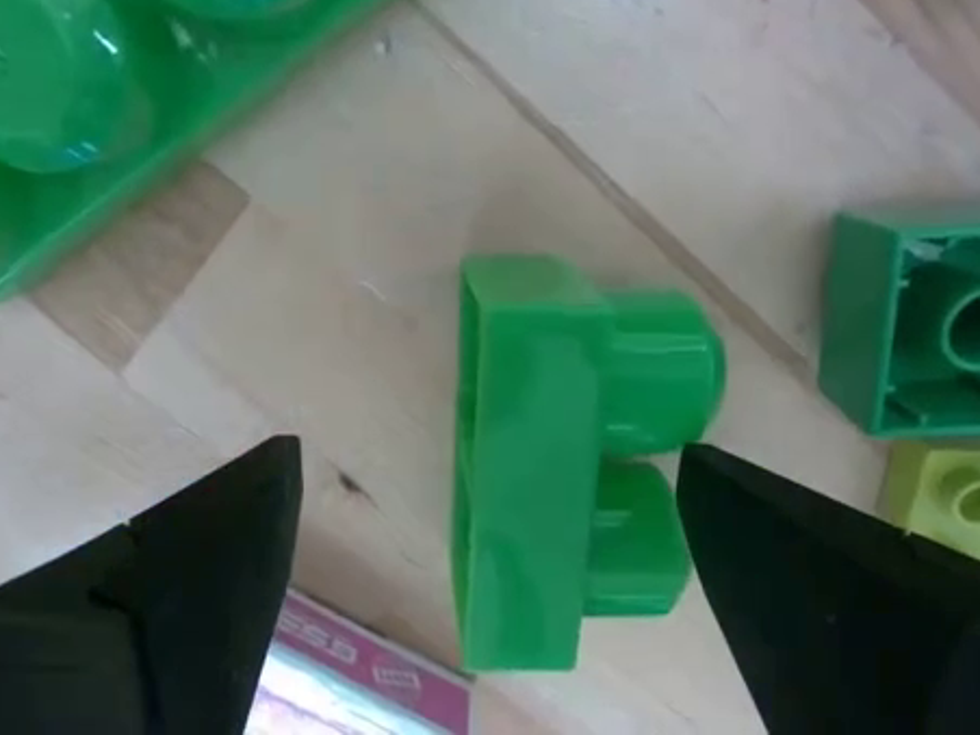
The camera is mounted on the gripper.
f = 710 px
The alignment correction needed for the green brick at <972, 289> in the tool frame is 6.7cm right and 2.9cm up.
